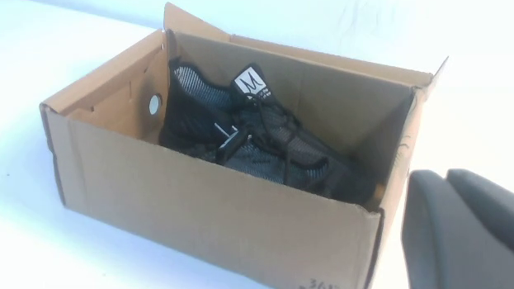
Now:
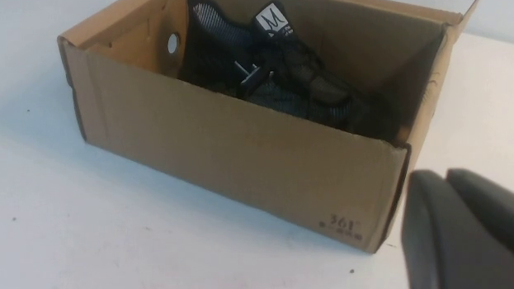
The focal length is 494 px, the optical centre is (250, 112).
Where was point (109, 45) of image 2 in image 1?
[91, 109]
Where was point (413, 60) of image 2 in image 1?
[386, 121]
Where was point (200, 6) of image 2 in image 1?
[181, 69]
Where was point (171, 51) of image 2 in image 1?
[152, 112]
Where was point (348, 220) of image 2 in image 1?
[327, 285]
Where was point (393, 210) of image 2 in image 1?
[371, 273]
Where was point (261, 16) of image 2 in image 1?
[239, 79]
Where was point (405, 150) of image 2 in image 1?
[379, 214]
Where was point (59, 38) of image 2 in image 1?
[42, 105]
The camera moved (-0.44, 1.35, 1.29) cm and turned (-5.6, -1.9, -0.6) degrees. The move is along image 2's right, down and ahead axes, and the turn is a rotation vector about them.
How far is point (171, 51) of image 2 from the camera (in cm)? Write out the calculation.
Same point in image 1: (152, 112)
Lens distortion: small
Without the rotation = (152, 112) rotated by (5.6, 1.9, 0.6) degrees = (169, 63)
Disparity in y = 63 - 51 = 12 px
Pixels from centre = 63 - 112 = -49 px
Depth = (focal length × move down - pixels from centre × move ahead) / disparity = (494 × 1.35 - (-49) × 1.29) / 12 = (666.9 - (-63.21)) / 12 = 730.11 / 12 = 60.8 cm
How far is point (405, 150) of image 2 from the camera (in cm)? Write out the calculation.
Same point in image 1: (379, 214)
Lens distortion: small
Without the rotation = (379, 214) rotated by (5.6, 1.9, 0.6) degrees = (394, 167)
Disparity in y = 167 - 150 = 17 px
Pixels from centre = 167 - 112 = 55 px
Depth = (focal length × move down - pixels from centre × move ahead) / disparity = (494 × 1.35 - 55 × 1.29) / 17 = (666.9 - 70.95) / 17 = 595.95 / 17 = 35.1 cm
